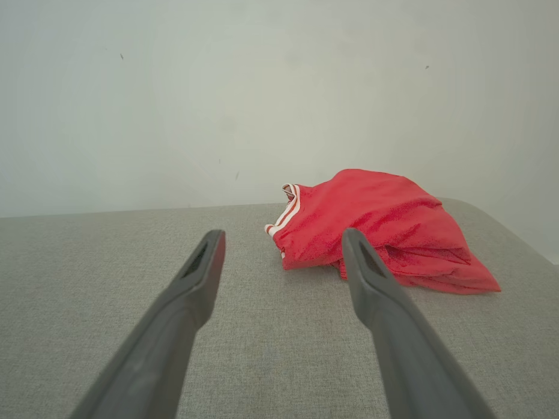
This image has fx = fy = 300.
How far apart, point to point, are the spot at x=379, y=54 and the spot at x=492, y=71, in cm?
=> 21.8 cm
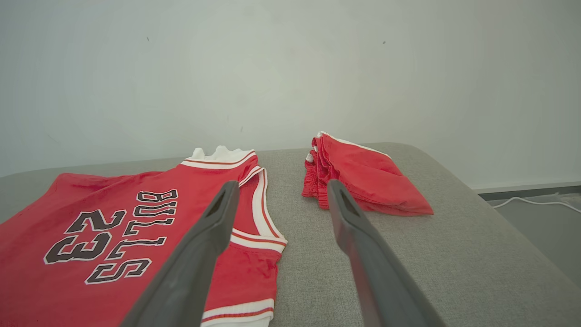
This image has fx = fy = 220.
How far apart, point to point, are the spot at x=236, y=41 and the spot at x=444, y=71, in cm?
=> 52.7 cm
